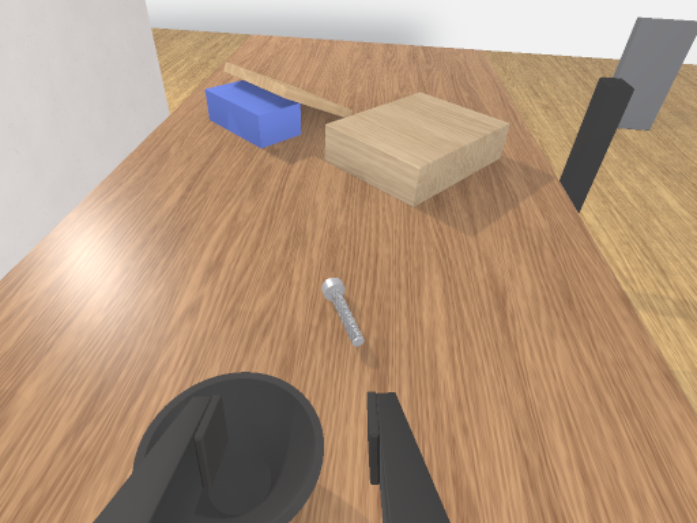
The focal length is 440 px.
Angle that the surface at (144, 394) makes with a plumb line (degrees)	90°
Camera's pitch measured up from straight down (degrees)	50°
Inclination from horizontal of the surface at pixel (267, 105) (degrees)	2°
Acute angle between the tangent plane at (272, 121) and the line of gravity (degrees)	0°
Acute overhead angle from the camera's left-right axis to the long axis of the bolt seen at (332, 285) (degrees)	70°
